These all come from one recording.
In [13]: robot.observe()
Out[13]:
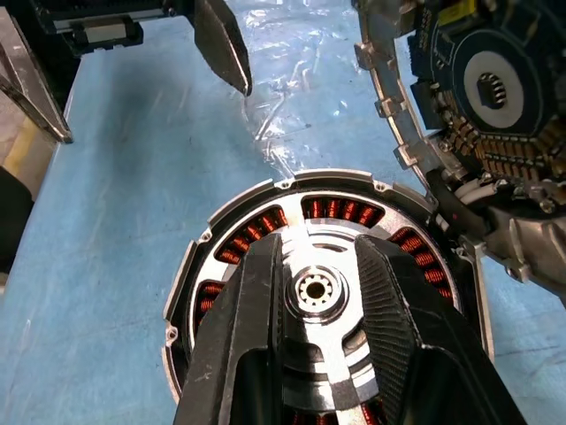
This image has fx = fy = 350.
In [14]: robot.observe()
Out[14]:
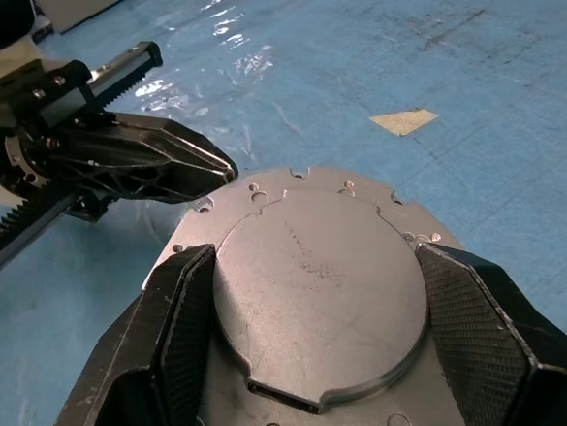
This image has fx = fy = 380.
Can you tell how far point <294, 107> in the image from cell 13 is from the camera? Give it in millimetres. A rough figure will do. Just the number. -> 199
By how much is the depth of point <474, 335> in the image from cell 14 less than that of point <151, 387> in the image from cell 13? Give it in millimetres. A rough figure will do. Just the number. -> 47
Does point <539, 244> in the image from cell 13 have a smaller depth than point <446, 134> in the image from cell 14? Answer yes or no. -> yes
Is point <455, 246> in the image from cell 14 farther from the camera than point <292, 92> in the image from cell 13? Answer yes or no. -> no
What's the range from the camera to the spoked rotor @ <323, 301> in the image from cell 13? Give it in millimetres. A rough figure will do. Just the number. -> 97
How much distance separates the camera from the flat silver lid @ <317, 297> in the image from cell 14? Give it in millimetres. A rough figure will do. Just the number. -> 91
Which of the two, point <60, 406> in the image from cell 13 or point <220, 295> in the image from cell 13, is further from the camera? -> point <60, 406> in the image from cell 13
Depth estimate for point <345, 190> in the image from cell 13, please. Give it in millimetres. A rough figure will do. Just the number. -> 116
